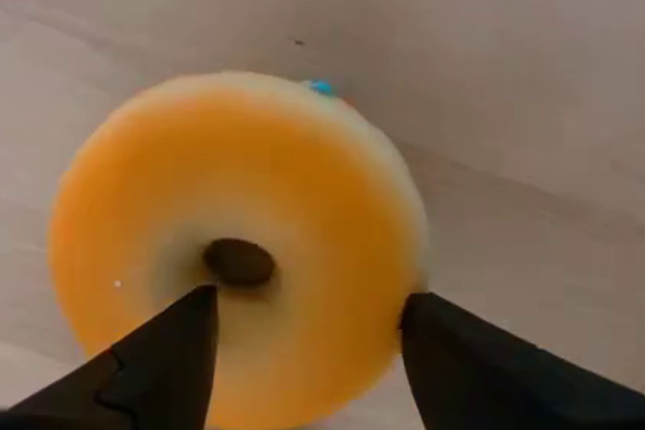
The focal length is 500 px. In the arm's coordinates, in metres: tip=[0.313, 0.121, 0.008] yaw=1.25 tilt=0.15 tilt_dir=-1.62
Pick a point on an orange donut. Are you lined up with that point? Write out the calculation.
Orange donut: at (241, 241)
Spot straight below the gripper: (315, 306)
Gap right in the picture ≈ -0.016 m
Gap up in the picture ≈ 0.015 m
Picture right, in the arm's axes = (cos(yaw), sin(yaw)) = (cos(1.25), sin(1.25)) = (0.315, 0.949)
Picture up, in the arm's axes = (-sin(yaw), cos(yaw)) = (-0.949, 0.315)
Move = gap right * picture right + gap up * picture up = -0.016 * (0.315, 0.949) + 0.015 * (-0.949, 0.315) = (-0.019, -0.010) m
Goal = tip + move = (0.313, 0.121) + (-0.019, -0.010) = (0.294, 0.111) m
Distance to move = sqrt((-0.019)^2 + (-0.010)^2) = 0.021 m
Lined up (within 0.02 m)? 0.021 >= 0.02, so no
